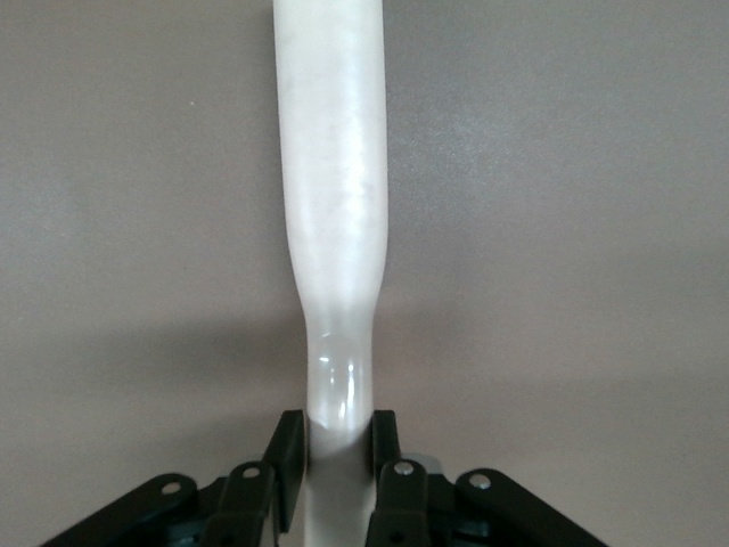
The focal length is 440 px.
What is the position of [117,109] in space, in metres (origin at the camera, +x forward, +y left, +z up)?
(0.199, 0.114, 0.075)

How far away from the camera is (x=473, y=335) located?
207mm

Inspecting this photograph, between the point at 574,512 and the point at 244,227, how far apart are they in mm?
211

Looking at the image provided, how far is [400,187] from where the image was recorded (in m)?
0.201

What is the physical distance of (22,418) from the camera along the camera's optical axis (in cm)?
21.2

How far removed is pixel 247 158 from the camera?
20.1 cm

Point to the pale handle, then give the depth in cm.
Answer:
(334, 206), 14.6 cm

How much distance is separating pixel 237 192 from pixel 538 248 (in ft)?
0.462

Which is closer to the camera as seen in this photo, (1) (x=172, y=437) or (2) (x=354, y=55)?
(2) (x=354, y=55)

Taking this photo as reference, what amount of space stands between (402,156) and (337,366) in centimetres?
10.2

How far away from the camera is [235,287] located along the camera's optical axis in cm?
20.6

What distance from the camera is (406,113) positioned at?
0.198 meters

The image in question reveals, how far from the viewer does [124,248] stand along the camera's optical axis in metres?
0.205

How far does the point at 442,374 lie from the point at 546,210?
9.0cm

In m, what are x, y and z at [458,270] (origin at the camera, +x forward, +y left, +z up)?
(0.204, -0.042, 0.002)

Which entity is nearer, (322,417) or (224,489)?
(224,489)

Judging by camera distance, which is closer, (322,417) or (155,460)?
(322,417)

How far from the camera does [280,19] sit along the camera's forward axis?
5.87 inches
